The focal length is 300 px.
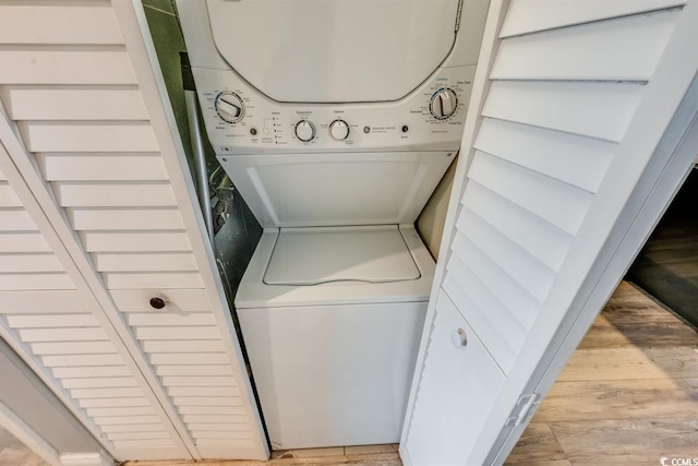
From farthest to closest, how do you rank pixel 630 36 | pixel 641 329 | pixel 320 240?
pixel 641 329 > pixel 320 240 > pixel 630 36

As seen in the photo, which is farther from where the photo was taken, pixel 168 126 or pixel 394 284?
pixel 394 284

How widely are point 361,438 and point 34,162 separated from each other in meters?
1.51

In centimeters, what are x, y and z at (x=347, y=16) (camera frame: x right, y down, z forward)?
(0, -49, 68)

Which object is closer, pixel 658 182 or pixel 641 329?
pixel 658 182

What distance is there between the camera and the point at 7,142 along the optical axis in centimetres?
59

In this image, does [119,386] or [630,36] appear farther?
[119,386]

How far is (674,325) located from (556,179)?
106 inches

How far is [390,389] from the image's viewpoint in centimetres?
117

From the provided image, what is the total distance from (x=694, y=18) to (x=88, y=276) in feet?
3.86

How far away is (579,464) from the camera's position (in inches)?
53.9

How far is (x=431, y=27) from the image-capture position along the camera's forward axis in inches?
27.8

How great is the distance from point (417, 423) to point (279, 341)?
2.10 ft

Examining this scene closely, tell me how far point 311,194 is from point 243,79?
0.42m

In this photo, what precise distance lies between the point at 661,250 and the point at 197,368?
10.5 ft

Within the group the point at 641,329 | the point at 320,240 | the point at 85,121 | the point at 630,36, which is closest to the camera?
the point at 630,36

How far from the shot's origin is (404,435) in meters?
1.31

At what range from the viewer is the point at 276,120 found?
795 mm

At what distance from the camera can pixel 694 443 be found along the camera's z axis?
1.43 metres

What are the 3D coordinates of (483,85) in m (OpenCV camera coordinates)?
(0.27, -0.30, 0.60)

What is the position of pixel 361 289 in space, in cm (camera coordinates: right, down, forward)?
(4, 18, 94)

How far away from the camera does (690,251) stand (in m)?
2.10

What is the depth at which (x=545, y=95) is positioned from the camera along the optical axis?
1.51 ft
